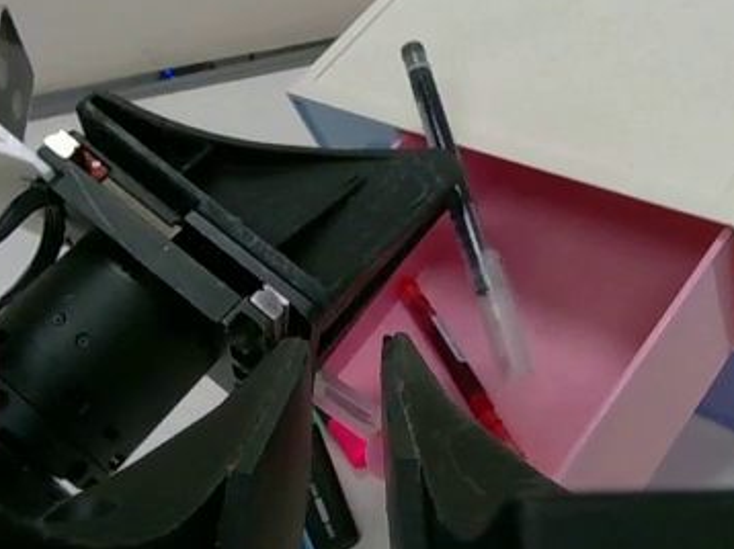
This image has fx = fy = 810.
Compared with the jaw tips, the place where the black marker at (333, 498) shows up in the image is lower.
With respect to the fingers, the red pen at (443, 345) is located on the right.
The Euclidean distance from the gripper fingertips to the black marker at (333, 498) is 29.2 centimetres.
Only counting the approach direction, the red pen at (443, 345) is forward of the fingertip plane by 11.5 centimetres.
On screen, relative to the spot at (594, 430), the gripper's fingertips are higher.
